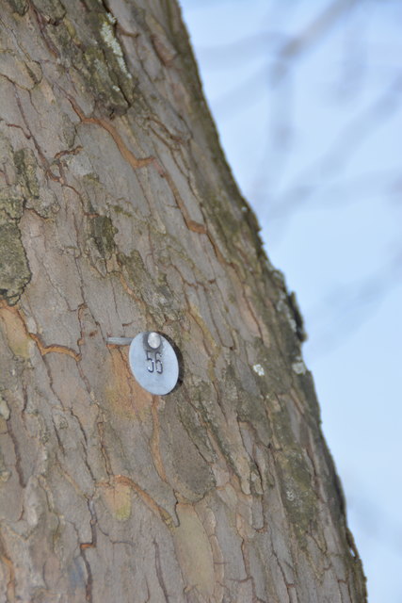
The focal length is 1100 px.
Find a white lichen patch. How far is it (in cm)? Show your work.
Location: (114, 46)
Endpoints: (104, 22), (129, 78)
Size in pixels = √((129 - 104)² + (78 - 22)²) = 61 px
Real size ≈ 3.3 cm
Depth = focal length · real size / size in pixels = 1100 · 3.3 / 61 = 59.5 cm
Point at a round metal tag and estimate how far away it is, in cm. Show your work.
Location: (153, 363)
Endpoints: (141, 333), (166, 393)
Size in pixels = √((166 - 141)² + (393 - 333)²) = 65 px
Real size ≈ 3.1 cm
Depth = focal length · real size / size in pixels = 1100 · 3.1 / 65 = 52.5 cm
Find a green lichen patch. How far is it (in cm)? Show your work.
Location: (103, 235)
Endpoints: (98, 216), (108, 258)
Size in pixels = √((108 - 98)² + (258 - 216)²) = 43 px
Real size ≈ 2.1 cm
Depth = focal length · real size / size in pixels = 1100 · 2.1 / 43 = 53.7 cm
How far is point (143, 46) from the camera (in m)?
0.62
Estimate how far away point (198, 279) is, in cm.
57.7
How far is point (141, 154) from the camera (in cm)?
58.3
